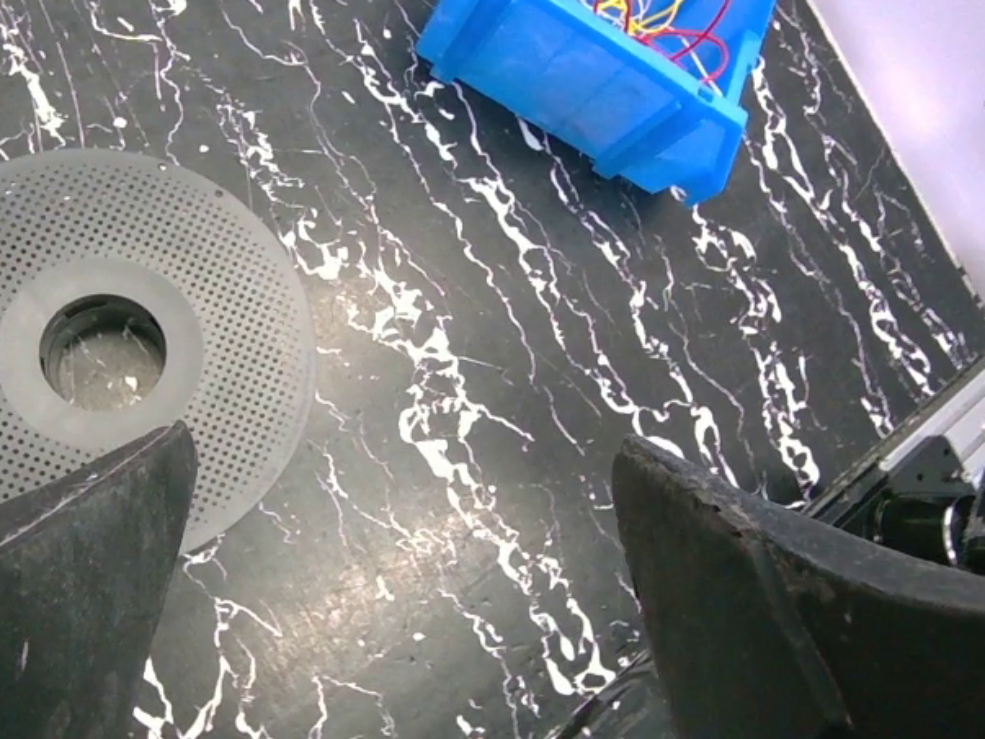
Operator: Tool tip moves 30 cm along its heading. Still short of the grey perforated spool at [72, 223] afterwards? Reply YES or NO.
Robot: NO.
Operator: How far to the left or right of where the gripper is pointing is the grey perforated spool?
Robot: 15.5 cm left.
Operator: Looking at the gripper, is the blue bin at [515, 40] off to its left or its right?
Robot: Right.
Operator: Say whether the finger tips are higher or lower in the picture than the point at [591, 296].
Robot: Lower.
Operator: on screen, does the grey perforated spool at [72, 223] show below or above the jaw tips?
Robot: Above.
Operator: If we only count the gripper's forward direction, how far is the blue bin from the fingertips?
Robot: 34.1 cm.
